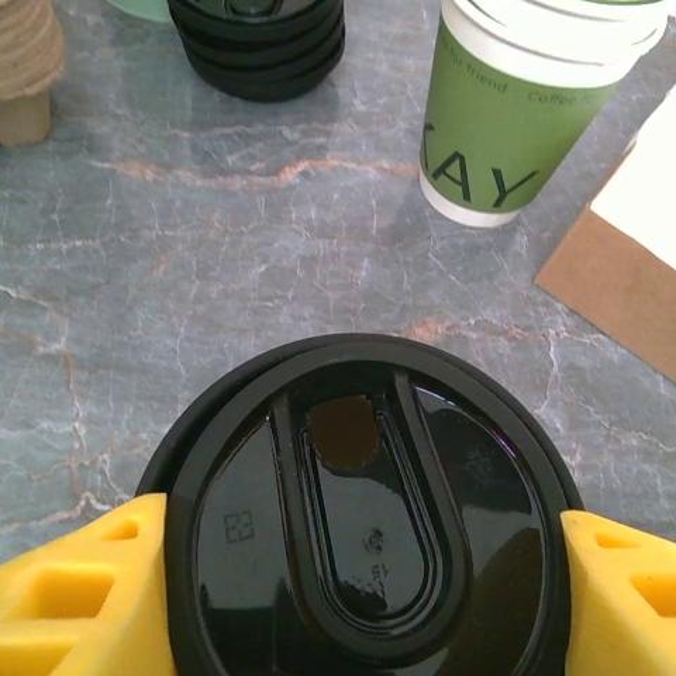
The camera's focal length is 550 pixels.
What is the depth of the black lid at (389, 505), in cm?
9.5
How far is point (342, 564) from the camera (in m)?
0.093
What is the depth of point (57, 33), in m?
0.239
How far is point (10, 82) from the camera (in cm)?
22.5
